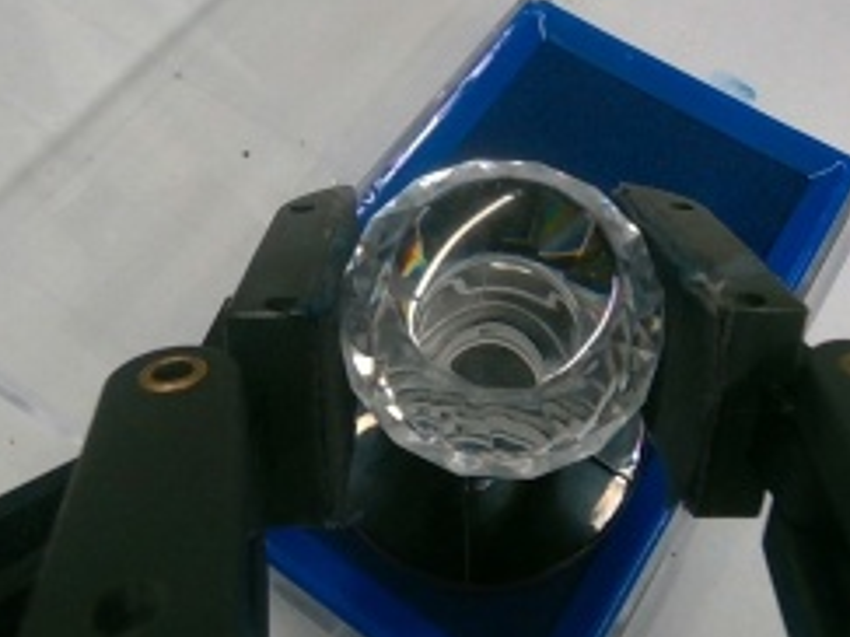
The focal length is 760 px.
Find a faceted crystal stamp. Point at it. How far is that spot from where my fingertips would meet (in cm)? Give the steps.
Where the fingertips would meet: at (482, 268), depth ≈ 10.8 cm
Faceted crystal stamp: at (501, 316), depth ≈ 9.7 cm
Ahead = object depth − fingertip depth = 9.7 − 10.8 = -1.1 cm
Right of the fingertips ≈ 0.2 cm
Down from the fingertips ≈ 0.7 cm
Total distance = √(ahead² + right² + down²) = √((-1.1)² + 0.2² + 0.7²) = 1.3 cm
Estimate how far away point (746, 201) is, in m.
0.157
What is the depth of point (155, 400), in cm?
7.3
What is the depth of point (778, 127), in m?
0.163
